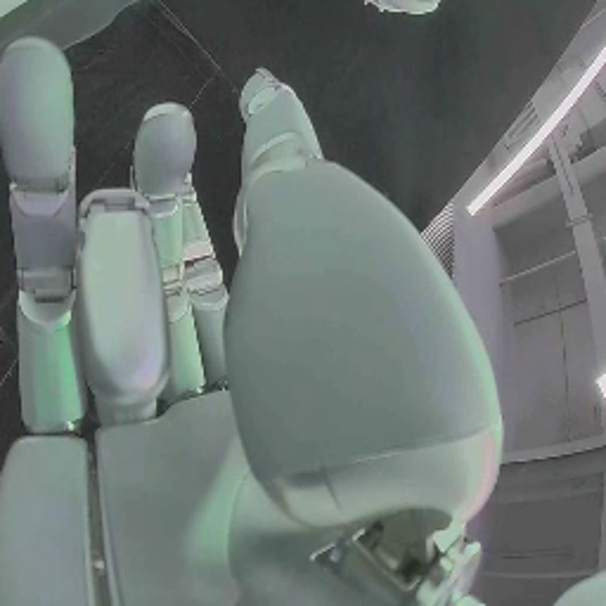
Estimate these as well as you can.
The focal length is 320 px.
**Tell me by how much the spot at pixel [427, 72] is farther from the camera than the spot at pixel [363, 15]. Report lengths in metres. No need to be exact.**
0.13

**Along the optical axis, what's the offset from the spot at pixel [152, 93] to the spot at pixel [521, 41] (metres)? No need to be exact.**
0.19

**How far into the scene is the spot at pixel [503, 484], counting from the camera (metres)? No need to be exact.**
1.72

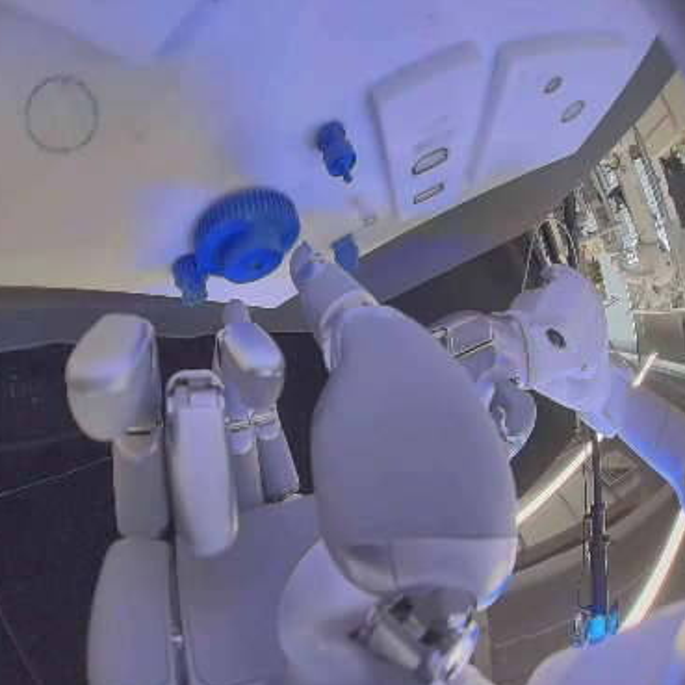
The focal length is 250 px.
**Tell me by how much the spot at pixel [364, 136] is farther from the camera than the spot at pixel [114, 214]. Report lengths in metres. No need to be exact.**
0.04

**Along the optical axis, what's the offset from the spot at pixel [242, 156] to the spot at pixel [286, 184] (metres)? No need to be exact.**
0.03

**How far into the scene is the spot at pixel [88, 257], counting from the camera (metres)? No need to be exact.**
0.08

